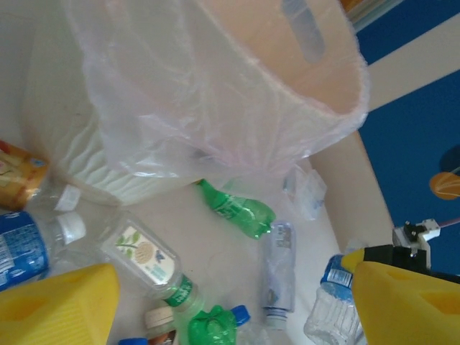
Taking the flower-printed label near [141, 251] as reference, does the blue label near [339, 278] lie to the right or left of it in the picture? Right.
Does the flower-printed label near [141, 251] stay within the width that fits between gripper fingers opened to 40 millimeters? Reply YES or NO. YES.
